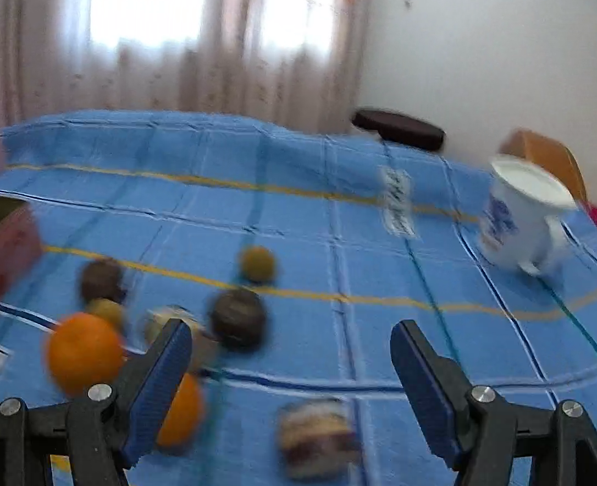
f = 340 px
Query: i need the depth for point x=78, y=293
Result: Maybe 0.203 meters.
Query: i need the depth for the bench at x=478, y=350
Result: Maybe 0.207 meters.
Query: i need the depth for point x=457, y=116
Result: Maybe 2.073 meters.
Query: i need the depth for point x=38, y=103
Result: Maybe 0.765 meters.
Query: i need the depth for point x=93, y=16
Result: Maybe 0.762 meters.
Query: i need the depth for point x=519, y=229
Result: Maybe 0.280 meters.
